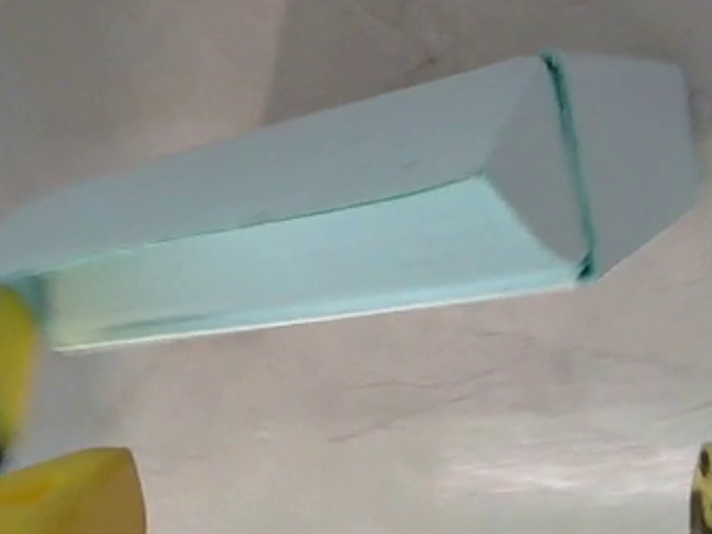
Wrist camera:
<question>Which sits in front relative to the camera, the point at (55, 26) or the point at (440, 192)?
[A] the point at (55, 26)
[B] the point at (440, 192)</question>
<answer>[B]</answer>
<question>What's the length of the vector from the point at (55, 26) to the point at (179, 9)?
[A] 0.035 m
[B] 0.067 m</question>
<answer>[B]</answer>
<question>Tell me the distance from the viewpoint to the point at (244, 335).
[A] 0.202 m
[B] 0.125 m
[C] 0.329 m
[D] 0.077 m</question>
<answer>[C]</answer>
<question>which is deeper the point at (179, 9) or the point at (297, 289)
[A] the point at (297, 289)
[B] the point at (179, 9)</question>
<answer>[B]</answer>
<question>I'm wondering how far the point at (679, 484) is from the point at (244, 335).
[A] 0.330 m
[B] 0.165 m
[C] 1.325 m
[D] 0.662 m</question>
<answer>[B]</answer>
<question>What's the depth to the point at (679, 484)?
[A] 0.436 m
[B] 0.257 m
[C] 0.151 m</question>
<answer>[B]</answer>
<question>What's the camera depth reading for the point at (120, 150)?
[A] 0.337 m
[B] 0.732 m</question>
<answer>[A]</answer>
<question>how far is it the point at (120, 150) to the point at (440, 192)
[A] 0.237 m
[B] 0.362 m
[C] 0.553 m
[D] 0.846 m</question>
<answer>[A]</answer>
